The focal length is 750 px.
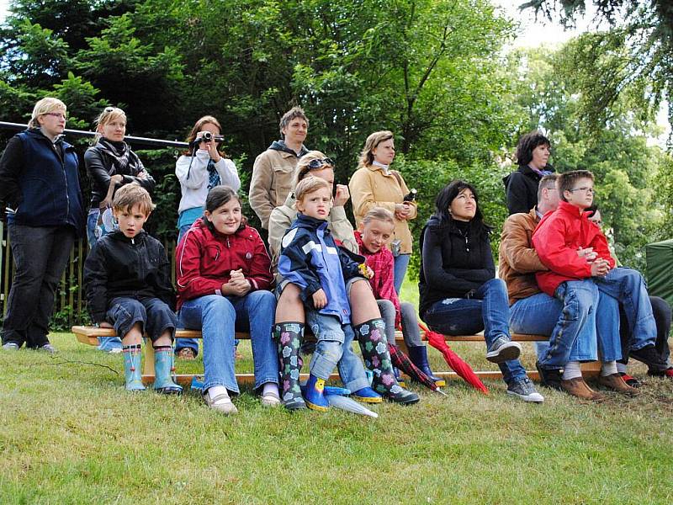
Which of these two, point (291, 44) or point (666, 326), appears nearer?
point (666, 326)

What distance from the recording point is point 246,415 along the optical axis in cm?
371

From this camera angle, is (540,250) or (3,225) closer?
(540,250)

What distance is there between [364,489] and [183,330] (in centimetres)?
200

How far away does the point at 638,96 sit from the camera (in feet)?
41.0

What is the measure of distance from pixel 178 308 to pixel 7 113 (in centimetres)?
667

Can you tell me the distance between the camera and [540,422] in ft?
13.0

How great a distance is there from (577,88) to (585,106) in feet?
1.37

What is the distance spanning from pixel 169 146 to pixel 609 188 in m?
26.7

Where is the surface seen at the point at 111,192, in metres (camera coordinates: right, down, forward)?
(-1.68, -0.45, 5.62)

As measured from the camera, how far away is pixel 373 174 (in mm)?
6047

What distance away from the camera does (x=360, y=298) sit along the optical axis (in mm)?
4371

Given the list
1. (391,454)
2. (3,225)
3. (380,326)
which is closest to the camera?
(391,454)

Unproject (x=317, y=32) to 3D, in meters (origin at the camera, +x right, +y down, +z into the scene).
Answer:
(-0.33, -3.80, 13.02)

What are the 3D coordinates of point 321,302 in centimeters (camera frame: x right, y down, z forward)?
(-8, 28, 417)

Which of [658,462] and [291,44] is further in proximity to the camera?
[291,44]

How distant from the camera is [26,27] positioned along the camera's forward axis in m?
9.86

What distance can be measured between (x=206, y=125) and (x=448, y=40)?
784 cm

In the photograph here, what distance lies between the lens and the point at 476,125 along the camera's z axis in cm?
1318

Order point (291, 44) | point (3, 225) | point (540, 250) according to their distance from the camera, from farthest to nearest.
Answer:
point (291, 44), point (3, 225), point (540, 250)

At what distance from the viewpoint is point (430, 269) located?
5129 millimetres

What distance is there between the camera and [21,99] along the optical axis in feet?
32.5

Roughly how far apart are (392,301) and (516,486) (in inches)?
79.8
